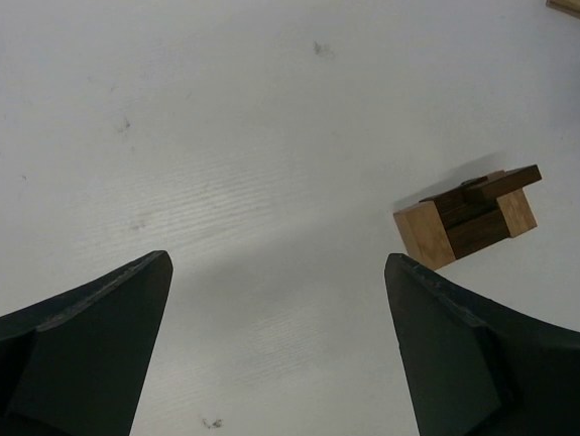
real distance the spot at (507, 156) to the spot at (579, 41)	157 millimetres.
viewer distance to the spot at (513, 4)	408 millimetres.
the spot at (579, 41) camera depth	417 millimetres.
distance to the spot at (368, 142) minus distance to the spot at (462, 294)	279 millimetres.
